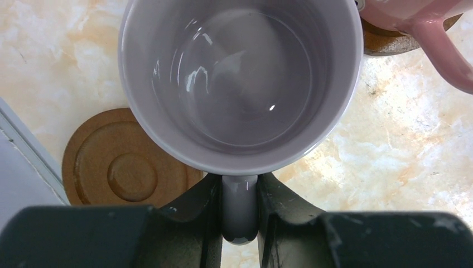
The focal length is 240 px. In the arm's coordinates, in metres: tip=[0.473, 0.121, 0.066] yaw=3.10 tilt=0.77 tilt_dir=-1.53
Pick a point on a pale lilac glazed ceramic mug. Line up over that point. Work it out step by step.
Pale lilac glazed ceramic mug: at (240, 67)
Where the gripper would land: (240, 165)
Offset right in the image: about 0.001 m
Offset up in the image: about 0.058 m
Image right, in the arm's axes = (cos(yaw), sin(yaw)) = (cos(3.10), sin(3.10)) = (-0.999, 0.042)
Image up, in the arm's axes = (-sin(yaw), cos(yaw)) = (-0.042, -0.999)
Move = offset right * image right + offset up * image up = 0.001 * (-0.999, 0.042) + 0.058 * (-0.042, -0.999) = (-0.003, -0.058) m
Goal = tip + move = (0.473, 0.121) + (-0.003, -0.058) = (0.470, 0.063) m
Length of the move = sqrt((-0.003)^2 + (-0.058)^2) = 0.058 m
Lined up before the move (within 0.02 m)? 0.058 >= 0.02, so no
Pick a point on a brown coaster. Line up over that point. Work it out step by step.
Brown coaster: at (120, 171)
Where the gripper would land: (240, 165)
Offset right in the image: about -0.097 m
Offset up in the image: about -0.014 m
Image right, in the arm's axes = (cos(yaw), sin(yaw)) = (cos(3.10), sin(3.10)) = (-0.999, 0.042)
Image up, in the arm's axes = (-sin(yaw), cos(yaw)) = (-0.042, -0.999)
Move = offset right * image right + offset up * image up = -0.097 * (-0.999, 0.042) + (-0.014) * (-0.042, -0.999) = (0.097, 0.010) m
Goal = tip + move = (0.473, 0.121) + (0.097, 0.010) = (0.570, 0.131) m
Length of the move = sqrt(0.097^2 + 0.010^2) = 0.098 m
Lined up before the move (within 0.02 m)? 0.098 >= 0.02, so no
